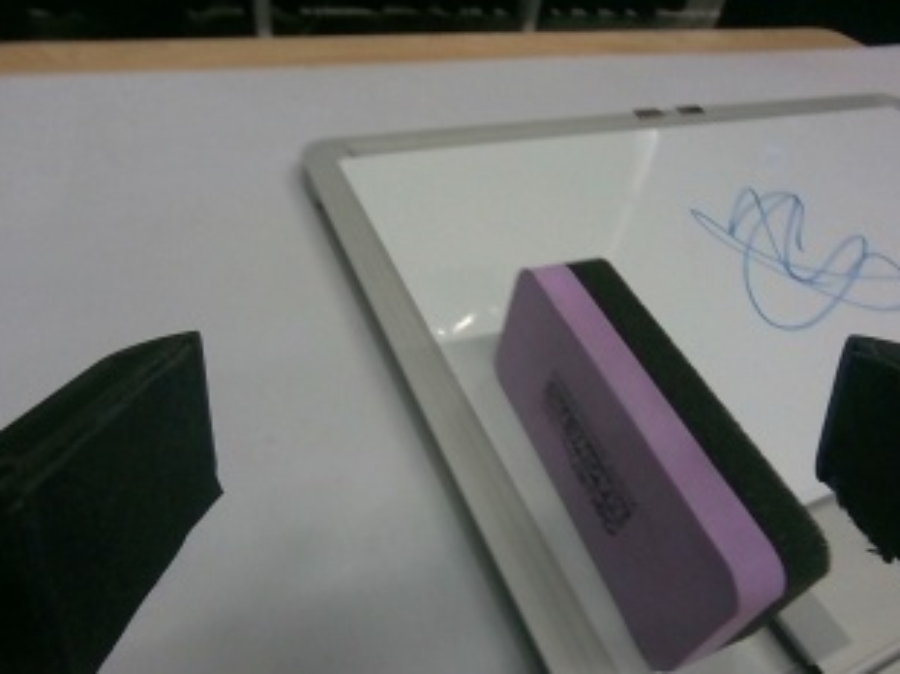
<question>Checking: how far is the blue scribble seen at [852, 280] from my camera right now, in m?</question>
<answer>0.295 meters</answer>
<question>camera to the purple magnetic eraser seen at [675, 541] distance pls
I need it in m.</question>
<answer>0.145 meters</answer>
